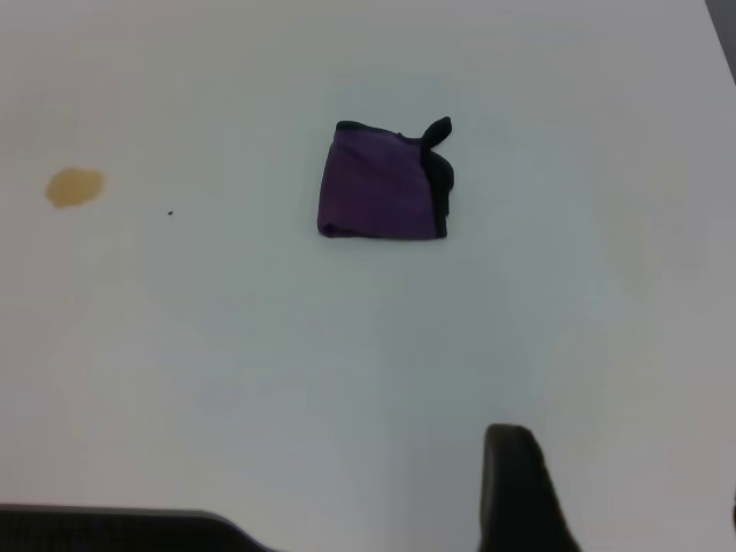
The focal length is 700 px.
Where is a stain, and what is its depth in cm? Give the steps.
Position in the image: (73, 186)
Edges: (47, 188), (102, 188)
Size in pixels = 102 - 47 = 55 px
Real size ≈ 4.8 cm
Depth = focal length * real size / size in pixels = 700 * 4.8 / 55 = 61.1 cm
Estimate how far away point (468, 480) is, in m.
0.482
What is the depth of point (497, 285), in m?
0.569
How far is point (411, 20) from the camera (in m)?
0.751
